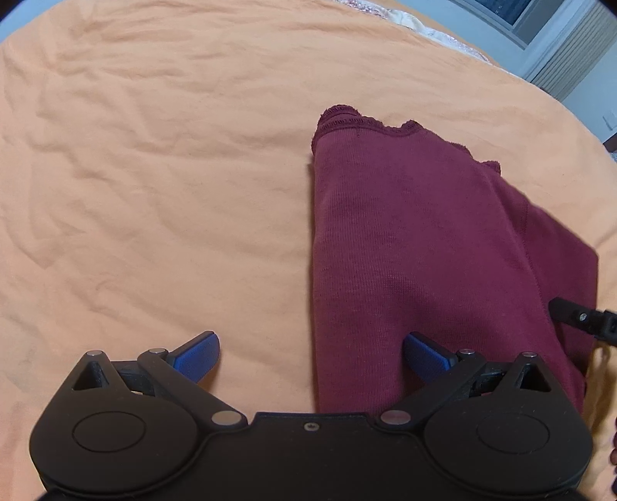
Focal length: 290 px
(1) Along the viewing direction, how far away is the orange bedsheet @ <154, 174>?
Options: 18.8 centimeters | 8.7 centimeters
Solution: 18.8 centimeters
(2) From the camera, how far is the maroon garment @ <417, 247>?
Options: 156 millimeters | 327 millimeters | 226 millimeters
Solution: 156 millimeters
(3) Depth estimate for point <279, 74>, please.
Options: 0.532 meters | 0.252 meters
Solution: 0.252 meters
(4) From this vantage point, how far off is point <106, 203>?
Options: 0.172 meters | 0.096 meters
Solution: 0.172 meters
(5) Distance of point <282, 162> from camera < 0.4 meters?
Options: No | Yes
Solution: Yes
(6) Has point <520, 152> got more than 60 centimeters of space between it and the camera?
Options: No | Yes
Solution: No
